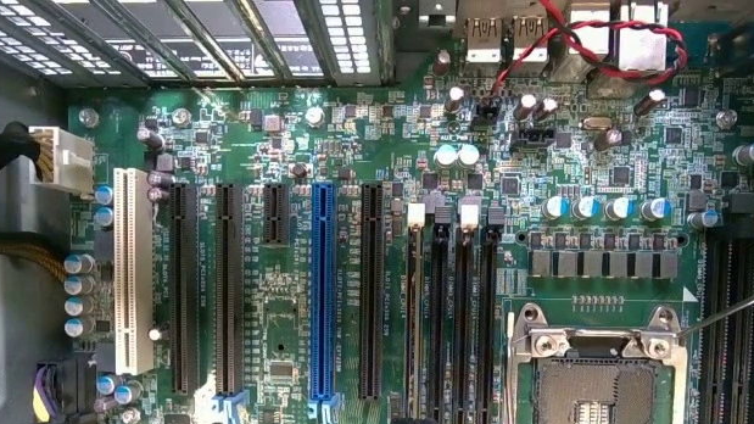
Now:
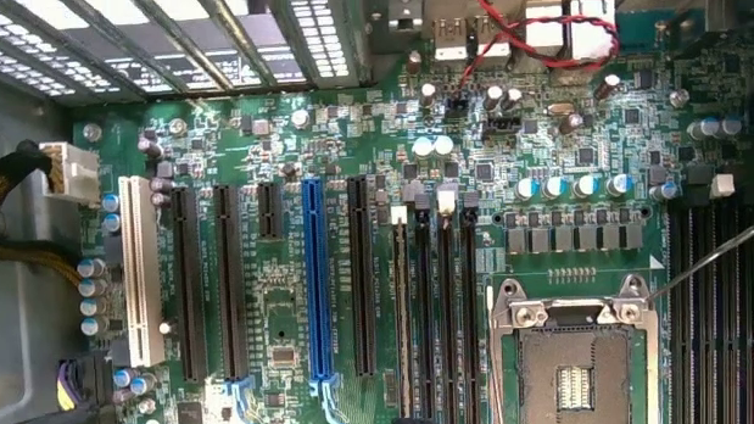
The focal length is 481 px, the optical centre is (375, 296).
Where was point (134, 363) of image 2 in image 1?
[119, 370]
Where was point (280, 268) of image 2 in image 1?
[284, 277]
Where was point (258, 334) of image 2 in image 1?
[256, 346]
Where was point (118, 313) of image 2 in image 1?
[106, 314]
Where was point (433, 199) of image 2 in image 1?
[453, 212]
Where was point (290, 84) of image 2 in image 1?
[306, 79]
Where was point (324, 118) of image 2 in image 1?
[341, 118]
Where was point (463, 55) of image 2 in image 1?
[496, 58]
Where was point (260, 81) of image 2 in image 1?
[273, 73]
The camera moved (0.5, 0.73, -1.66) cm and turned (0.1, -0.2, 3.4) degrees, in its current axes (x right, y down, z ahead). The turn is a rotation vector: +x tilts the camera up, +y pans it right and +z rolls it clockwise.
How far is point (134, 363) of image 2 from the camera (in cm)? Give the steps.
Same point in image 1: (119, 370)
Lens distortion: small
Without the rotation = (119, 370) rotated by (-0.1, 0.2, -3.4) degrees = (126, 386)
Shift in y = 386 − 363 = 23 px
Pixels from centre = 386 − 296 = 90 px
Depth = (focal length × move down − pixels from centre × move ahead) / shift = (481 × 0.73 − 90 × (-1.66)) / 23 = (351.13 − (-149.4)) / 23 = 500.53 / 23 = 21.8 cm
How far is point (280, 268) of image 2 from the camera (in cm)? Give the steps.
Same point in image 1: (284, 277)
Lens distortion: small
Without the rotation = (284, 277) rotated by (-0.1, 0.2, -3.4) degrees = (285, 283)
Shift in y = 283 − 268 = 15 px
Pixels from centre = 283 − 296 = -13 px
Depth = (focal length × move down − pixels from centre × move ahead) / shift = (481 × 0.73 − (-13) × (-1.66)) / 15 = (351.13 − 21.58) / 15 = 329.55 / 15 = 22.0 cm
